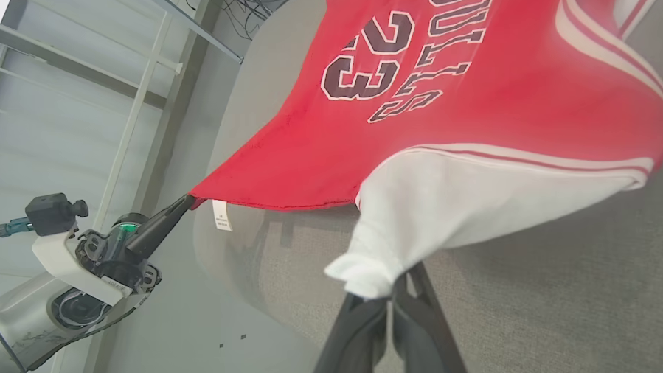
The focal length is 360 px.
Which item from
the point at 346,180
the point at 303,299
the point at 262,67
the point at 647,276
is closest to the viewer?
the point at 647,276

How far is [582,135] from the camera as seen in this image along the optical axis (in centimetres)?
16.4

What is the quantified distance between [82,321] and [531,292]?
0.442 meters

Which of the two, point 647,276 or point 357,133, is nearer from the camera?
point 647,276

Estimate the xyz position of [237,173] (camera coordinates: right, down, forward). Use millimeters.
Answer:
(-102, -14, 422)

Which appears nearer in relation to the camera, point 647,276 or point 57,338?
point 647,276

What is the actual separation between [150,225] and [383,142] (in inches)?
11.38

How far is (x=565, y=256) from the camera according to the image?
0.180 meters

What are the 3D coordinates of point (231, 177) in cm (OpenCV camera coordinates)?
(-10.8, -1.0, 42.2)

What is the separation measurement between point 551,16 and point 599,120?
78 mm

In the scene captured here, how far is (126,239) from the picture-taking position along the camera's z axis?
1.427 ft

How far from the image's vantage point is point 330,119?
0.364 meters

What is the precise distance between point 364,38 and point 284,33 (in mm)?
251

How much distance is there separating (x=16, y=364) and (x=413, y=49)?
19.49 inches

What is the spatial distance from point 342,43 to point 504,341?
0.317 metres

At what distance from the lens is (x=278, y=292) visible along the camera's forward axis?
1.297 ft

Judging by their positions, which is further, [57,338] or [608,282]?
[57,338]

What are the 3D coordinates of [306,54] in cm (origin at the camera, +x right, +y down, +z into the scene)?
(-3.0, -16.4, 46.5)

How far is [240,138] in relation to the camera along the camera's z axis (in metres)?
0.551

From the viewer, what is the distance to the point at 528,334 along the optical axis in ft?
0.619

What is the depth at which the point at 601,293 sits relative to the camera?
0.164 m

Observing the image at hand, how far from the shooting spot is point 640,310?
15.1cm

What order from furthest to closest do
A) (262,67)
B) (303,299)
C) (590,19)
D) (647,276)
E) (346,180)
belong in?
(262,67)
(303,299)
(346,180)
(590,19)
(647,276)
